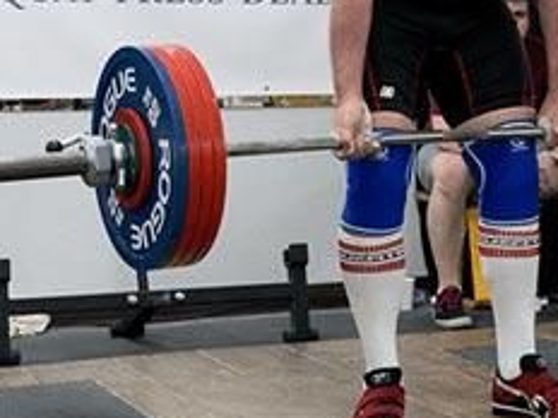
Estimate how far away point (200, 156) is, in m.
2.68
